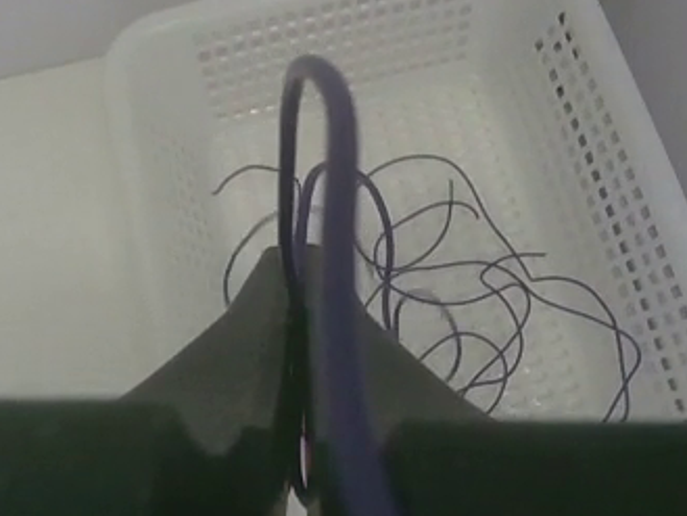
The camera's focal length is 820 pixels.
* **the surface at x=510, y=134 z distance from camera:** 55.6 centimeters
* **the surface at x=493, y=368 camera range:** 51.8 centimeters
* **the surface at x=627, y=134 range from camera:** 46.1 centimeters
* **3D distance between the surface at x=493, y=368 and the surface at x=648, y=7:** 24.5 centimeters
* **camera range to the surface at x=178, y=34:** 44.1 centimeters
